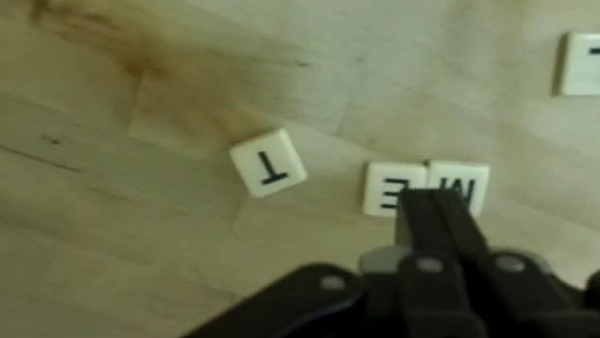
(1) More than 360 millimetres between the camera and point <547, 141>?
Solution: No.
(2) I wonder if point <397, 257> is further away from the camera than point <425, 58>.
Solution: No.
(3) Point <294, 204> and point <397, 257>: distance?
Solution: ~84 millimetres.
